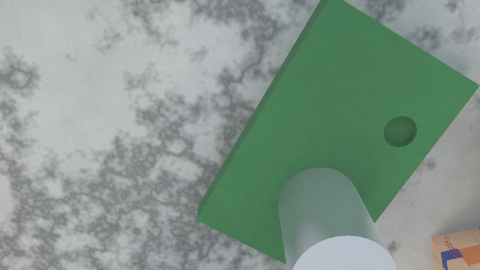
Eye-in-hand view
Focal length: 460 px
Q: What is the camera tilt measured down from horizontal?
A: roughly 72 degrees
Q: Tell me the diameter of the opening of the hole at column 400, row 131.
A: roughly 16mm
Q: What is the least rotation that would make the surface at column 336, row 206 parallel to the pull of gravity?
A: roughly 0 degrees
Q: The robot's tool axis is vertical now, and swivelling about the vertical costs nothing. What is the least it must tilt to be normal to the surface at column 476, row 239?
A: roughly 90 degrees
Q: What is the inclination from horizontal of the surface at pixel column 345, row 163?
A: roughly 0 degrees
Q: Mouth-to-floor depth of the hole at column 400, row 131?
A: roughly 5mm
